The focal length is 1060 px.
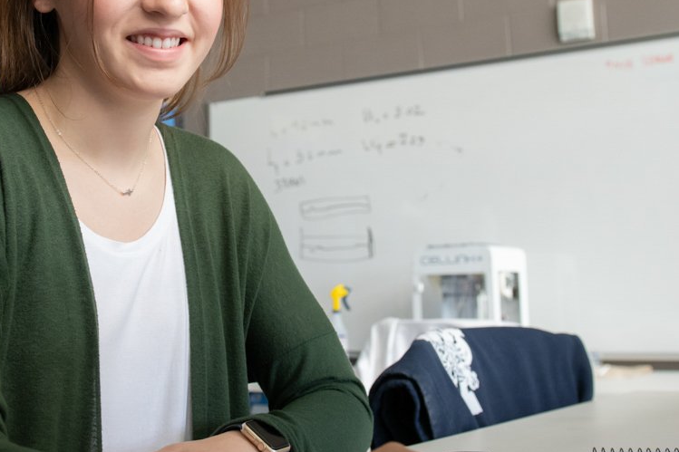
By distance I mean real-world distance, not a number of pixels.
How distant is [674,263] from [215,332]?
1945mm

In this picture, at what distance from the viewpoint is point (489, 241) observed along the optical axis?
2975 millimetres

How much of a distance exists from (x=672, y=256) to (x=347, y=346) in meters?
0.90

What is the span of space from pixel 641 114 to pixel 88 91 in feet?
6.61

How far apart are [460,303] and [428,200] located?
41 centimetres

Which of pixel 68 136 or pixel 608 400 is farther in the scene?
pixel 608 400

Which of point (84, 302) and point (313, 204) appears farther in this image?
point (313, 204)

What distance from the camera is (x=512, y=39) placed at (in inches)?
115

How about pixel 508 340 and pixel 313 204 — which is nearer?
pixel 508 340

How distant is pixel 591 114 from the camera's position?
2.83 metres

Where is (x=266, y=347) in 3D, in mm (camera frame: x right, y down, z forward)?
(-75, 121, 1082)

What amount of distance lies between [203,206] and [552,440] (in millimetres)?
447

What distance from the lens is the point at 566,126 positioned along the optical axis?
2.86 meters

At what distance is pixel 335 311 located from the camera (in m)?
3.08

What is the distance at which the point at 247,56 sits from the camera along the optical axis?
3353 mm

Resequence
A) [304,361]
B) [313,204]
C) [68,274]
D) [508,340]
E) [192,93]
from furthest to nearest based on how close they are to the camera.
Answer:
[313,204]
[508,340]
[192,93]
[304,361]
[68,274]

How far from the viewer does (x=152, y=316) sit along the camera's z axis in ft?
3.20

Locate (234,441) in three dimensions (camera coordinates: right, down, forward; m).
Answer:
(-0.08, 0.16, 0.82)

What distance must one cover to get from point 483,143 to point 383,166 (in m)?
0.30

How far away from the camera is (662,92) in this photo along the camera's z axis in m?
2.74

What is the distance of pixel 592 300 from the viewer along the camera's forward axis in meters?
2.82

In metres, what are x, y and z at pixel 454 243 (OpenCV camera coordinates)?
(0.31, 0.04, 2.98)

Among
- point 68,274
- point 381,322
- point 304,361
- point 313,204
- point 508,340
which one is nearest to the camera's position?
point 68,274
